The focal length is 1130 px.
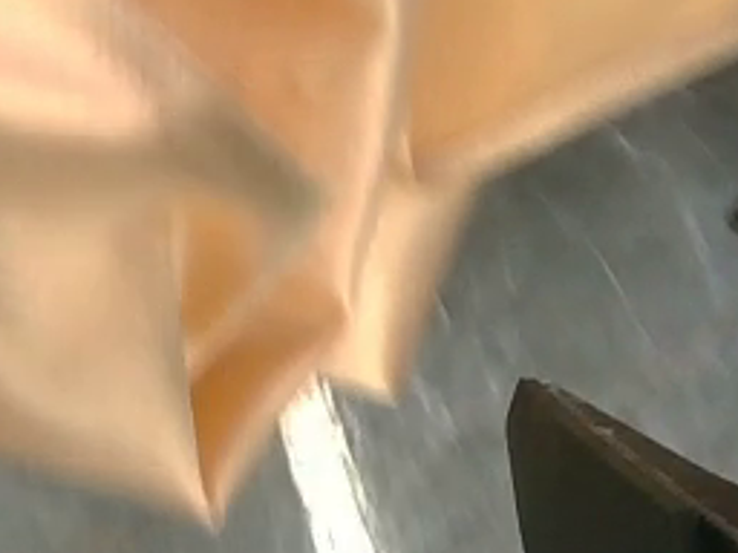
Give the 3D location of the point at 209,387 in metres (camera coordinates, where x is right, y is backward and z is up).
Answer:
(-0.030, -0.207, -0.020)

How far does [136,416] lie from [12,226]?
4.0 centimetres

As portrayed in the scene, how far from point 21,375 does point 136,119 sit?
0.046 meters

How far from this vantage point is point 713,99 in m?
0.282

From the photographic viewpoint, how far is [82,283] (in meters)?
0.164

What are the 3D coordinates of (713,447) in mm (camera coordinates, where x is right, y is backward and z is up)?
(82, -289, -42)

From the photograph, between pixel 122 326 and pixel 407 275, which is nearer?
pixel 122 326

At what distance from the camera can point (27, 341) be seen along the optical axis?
0.539ft

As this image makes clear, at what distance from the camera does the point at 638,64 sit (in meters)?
0.248

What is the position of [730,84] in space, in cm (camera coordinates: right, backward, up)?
(8.5, -28.3, 4.6)

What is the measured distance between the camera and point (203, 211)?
17.3 cm

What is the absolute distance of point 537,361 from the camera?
10.79 inches

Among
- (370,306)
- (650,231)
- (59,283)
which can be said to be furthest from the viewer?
(650,231)

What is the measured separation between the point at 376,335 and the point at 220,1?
0.249 feet

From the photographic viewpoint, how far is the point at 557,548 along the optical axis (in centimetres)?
13.8

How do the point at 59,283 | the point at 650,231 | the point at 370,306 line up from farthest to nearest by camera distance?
the point at 650,231 > the point at 370,306 > the point at 59,283

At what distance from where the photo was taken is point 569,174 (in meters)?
0.273

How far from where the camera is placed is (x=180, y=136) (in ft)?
0.506

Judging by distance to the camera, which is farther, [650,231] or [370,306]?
[650,231]

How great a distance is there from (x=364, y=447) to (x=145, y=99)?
134mm

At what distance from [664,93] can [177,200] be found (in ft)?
0.500
